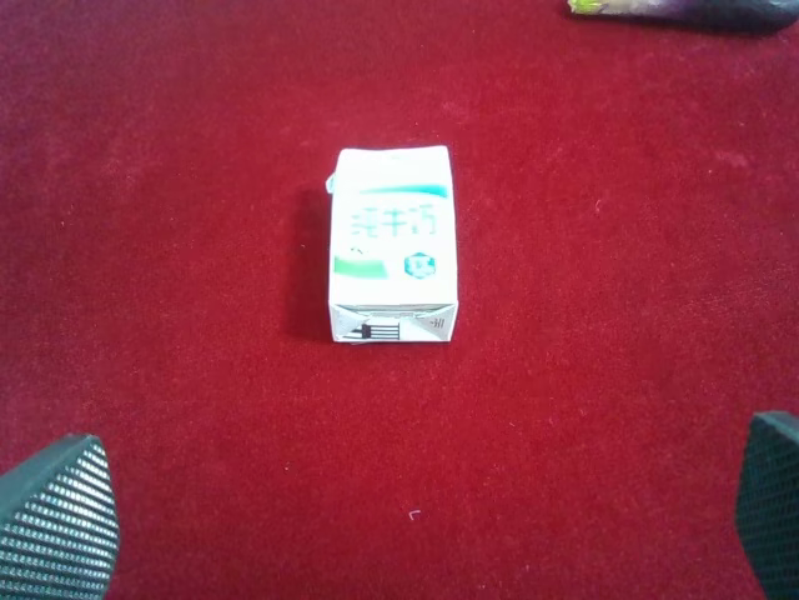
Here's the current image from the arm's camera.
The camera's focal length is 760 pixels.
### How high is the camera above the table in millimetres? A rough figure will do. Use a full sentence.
The lens's height over the table is 357 mm.

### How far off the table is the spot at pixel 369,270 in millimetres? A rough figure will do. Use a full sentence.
The spot at pixel 369,270 is 42 mm above the table.

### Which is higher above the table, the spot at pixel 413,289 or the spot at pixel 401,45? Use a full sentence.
The one that's higher is the spot at pixel 413,289.

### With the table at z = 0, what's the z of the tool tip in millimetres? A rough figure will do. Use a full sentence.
The fingertips are 240 mm off the table.

